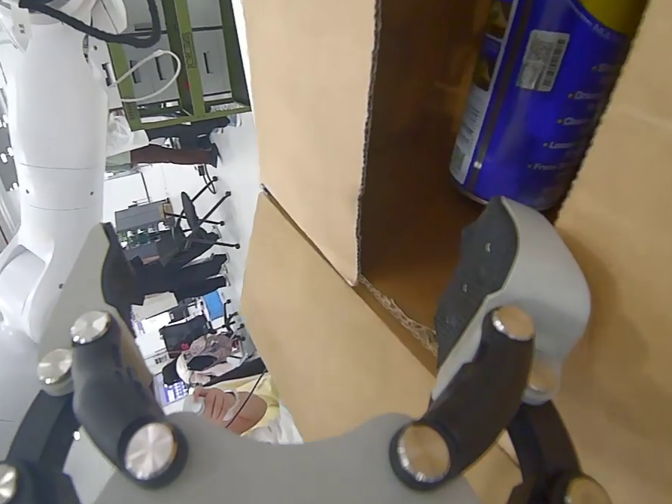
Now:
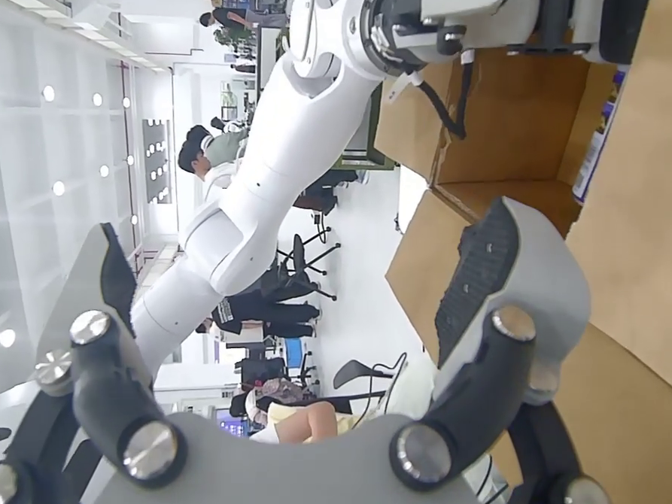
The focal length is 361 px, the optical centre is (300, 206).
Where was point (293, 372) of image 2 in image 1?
[217, 324]
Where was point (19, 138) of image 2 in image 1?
out of view
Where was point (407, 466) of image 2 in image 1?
on the gripper
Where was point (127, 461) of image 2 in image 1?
on the gripper
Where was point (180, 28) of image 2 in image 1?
out of view
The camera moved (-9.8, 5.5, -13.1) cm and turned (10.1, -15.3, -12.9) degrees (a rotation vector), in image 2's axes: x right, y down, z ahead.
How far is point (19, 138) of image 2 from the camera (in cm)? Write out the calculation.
Match in image 1: out of view, so can't triangulate
Depth ~ 472.2 cm
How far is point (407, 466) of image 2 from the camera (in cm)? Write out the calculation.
Match in image 1: it moves with the camera, so can't triangulate
Depth ~ 5.2 cm
